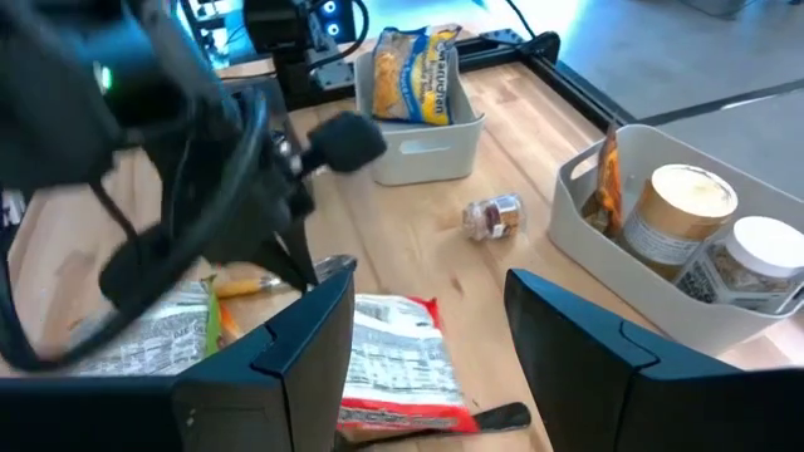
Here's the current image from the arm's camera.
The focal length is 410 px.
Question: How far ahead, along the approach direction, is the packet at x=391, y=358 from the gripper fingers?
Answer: Roughly 16.2 centimeters

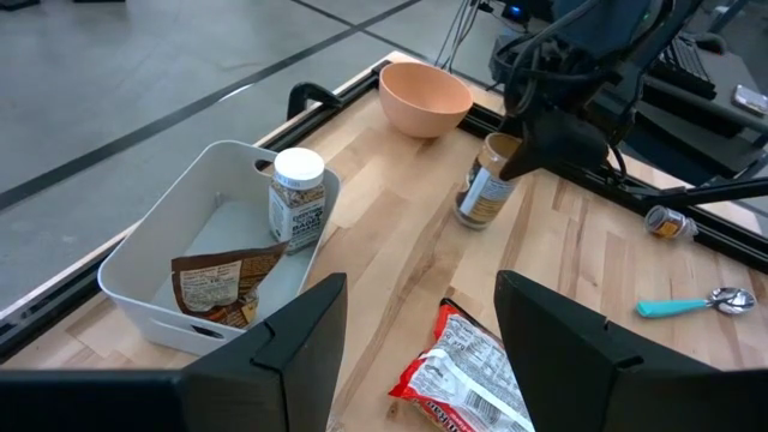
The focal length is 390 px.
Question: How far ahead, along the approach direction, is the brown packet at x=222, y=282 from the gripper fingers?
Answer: Roughly 15.3 centimeters

